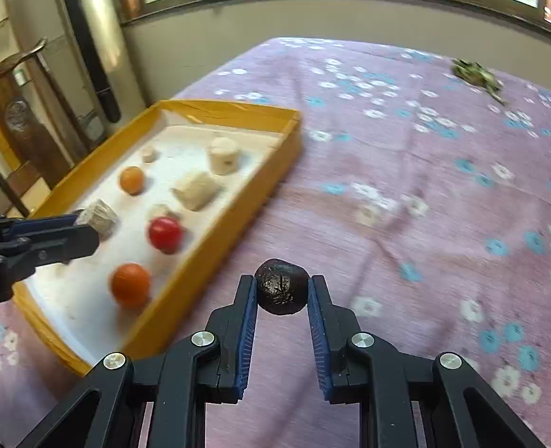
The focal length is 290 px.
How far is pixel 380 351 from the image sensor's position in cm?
7.1

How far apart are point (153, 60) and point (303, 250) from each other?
78.81 inches

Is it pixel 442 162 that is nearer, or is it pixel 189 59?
pixel 442 162

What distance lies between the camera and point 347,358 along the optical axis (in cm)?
7.4

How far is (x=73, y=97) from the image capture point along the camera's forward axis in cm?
154.4

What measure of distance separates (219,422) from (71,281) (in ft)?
0.65

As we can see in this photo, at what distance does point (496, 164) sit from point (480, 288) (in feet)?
0.58

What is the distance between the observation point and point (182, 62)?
5.163 ft

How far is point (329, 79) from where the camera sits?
439 millimetres

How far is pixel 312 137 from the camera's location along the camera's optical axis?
0.34 metres

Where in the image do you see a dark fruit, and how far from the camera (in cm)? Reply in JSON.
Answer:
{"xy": [281, 287], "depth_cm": 11.8}

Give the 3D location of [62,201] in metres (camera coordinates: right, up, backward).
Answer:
(-0.260, 0.024, -0.286)

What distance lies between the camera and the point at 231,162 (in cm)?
29.5

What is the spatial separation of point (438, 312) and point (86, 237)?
0.23m

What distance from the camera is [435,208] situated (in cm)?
23.7

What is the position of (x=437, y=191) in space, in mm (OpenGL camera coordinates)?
(156, 29, -249)

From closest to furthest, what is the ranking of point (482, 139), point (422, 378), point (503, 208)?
1. point (422, 378)
2. point (503, 208)
3. point (482, 139)
